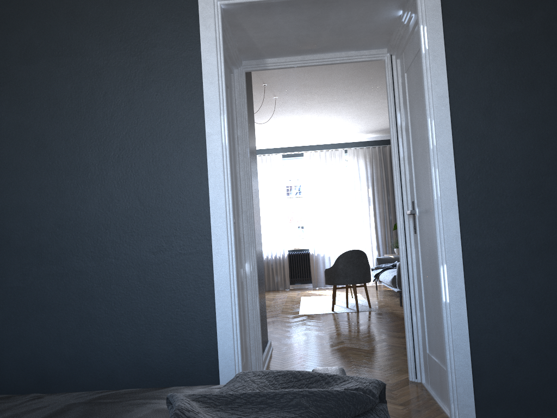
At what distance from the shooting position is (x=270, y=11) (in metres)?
2.65

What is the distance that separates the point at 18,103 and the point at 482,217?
236cm

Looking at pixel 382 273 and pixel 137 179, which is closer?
pixel 137 179

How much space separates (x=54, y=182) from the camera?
2.42 m

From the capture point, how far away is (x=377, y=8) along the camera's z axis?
269cm

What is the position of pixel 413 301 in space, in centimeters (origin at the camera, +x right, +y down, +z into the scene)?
(88, 56, 317)

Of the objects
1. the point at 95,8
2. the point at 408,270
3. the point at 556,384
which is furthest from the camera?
the point at 408,270

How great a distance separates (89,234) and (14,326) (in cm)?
59

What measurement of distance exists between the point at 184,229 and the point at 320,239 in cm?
750

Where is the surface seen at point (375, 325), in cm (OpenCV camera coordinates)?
(106, 118, 526)

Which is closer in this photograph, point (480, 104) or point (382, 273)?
point (480, 104)

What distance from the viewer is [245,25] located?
280cm

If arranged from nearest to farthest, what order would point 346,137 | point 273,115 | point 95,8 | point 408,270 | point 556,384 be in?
point 556,384 → point 95,8 → point 408,270 → point 273,115 → point 346,137

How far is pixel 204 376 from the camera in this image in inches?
91.6

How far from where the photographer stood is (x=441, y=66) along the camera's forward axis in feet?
7.54

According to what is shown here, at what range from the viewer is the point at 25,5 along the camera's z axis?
248 cm

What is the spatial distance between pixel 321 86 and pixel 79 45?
4375 millimetres

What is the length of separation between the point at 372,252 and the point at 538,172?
24.6 ft

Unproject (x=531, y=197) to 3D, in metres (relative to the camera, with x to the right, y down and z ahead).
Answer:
(1.19, -0.09, 2.27)

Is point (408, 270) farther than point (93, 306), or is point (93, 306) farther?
point (408, 270)

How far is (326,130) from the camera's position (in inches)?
357

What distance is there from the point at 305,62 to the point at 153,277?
1.84 m

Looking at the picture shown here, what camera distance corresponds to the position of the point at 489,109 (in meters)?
2.30
